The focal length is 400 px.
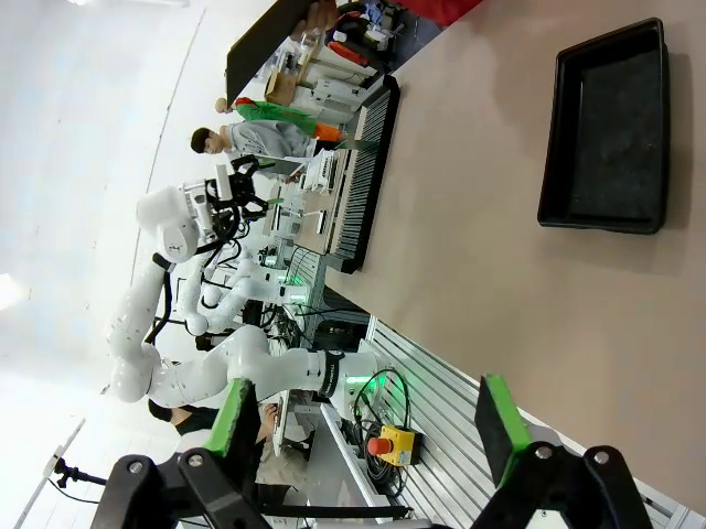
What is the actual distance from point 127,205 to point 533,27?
5176mm

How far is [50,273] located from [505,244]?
5796mm

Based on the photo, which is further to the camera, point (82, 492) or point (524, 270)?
point (82, 492)

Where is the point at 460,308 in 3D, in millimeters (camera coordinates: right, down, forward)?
(138, 45, 503)

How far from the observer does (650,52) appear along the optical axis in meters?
0.24

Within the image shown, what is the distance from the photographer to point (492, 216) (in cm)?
46.9

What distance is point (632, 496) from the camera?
0.07 m

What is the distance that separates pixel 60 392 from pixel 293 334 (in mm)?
3492

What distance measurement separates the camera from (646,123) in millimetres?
247

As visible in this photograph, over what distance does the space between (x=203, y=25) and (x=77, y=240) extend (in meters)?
3.29

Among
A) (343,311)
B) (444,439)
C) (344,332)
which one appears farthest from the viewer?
(344,332)

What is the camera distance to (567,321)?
324 mm

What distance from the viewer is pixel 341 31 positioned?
322.0cm

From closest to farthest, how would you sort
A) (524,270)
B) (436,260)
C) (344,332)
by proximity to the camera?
(524,270)
(436,260)
(344,332)

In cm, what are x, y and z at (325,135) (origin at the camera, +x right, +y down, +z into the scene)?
(-30.7, -149.3, 408.8)

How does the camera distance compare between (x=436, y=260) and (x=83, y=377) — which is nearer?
(x=436, y=260)

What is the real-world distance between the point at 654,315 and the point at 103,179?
549.8 centimetres

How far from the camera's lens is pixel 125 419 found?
3607 mm

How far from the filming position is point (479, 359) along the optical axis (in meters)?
0.44

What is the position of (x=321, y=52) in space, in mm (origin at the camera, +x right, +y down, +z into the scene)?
(-352, -2364, 3775)

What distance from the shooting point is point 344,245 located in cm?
97.4

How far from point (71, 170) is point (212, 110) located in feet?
6.80

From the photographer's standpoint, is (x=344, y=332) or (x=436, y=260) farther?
(x=344, y=332)
